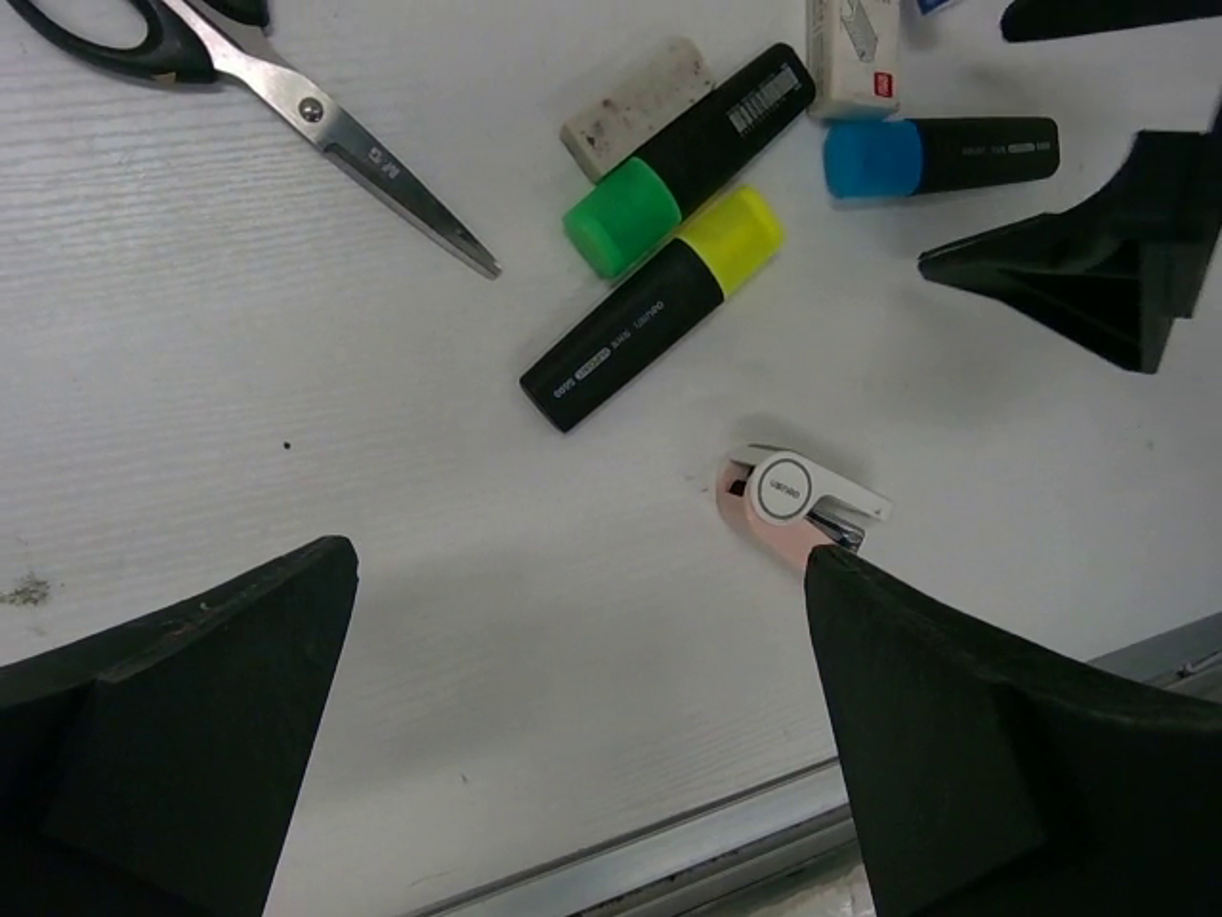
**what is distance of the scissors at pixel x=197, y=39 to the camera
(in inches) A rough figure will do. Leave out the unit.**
8

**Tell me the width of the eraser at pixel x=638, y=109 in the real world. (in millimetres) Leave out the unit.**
19

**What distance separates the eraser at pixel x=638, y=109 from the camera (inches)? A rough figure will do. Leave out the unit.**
10

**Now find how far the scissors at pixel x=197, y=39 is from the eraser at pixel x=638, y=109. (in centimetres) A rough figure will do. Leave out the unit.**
13

